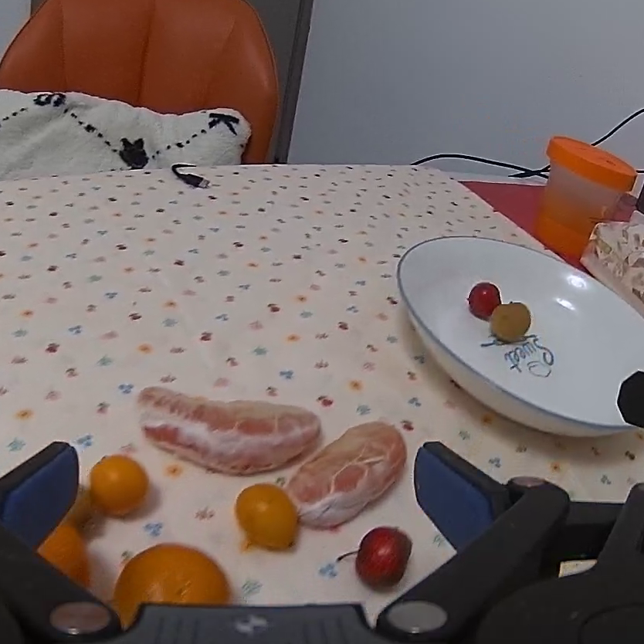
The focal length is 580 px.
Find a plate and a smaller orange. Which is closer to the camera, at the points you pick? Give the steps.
Plate: pixel (557, 381), depth ~ 33.5 cm
Smaller orange: pixel (115, 482), depth ~ 21.6 cm
Comparison: 21.6 < 33.5
Closer to the camera: smaller orange
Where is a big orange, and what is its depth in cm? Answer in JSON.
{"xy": [167, 573], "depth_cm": 17.5}
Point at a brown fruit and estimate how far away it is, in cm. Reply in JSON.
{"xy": [510, 322], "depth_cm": 35.5}
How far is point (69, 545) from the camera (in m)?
0.176
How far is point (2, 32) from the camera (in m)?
1.372
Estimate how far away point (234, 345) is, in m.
0.332
